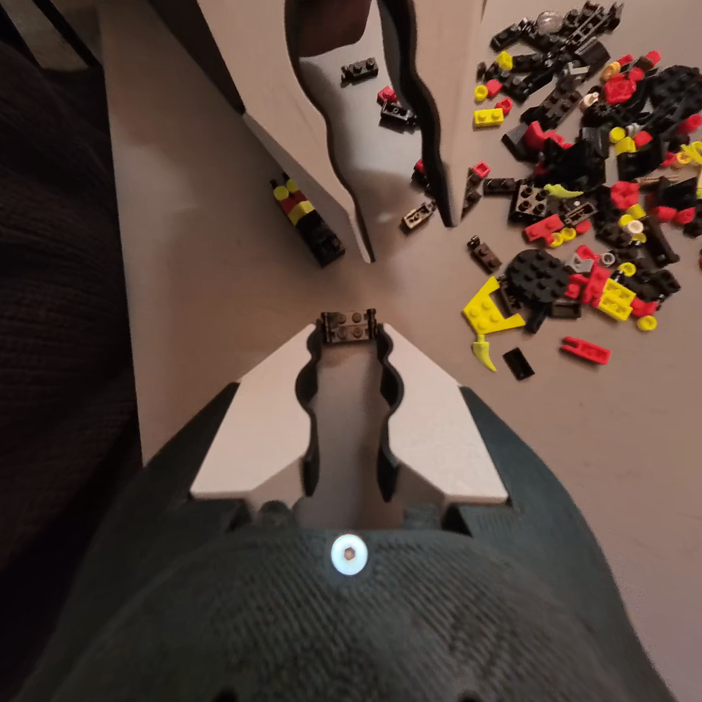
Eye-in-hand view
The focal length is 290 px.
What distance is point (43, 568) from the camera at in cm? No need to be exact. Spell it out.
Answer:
Fourteen centimetres.
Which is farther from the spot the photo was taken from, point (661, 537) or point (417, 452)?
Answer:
Point (661, 537).
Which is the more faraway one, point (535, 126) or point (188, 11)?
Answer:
Point (535, 126).
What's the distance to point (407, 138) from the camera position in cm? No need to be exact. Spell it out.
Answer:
Seventeen centimetres.
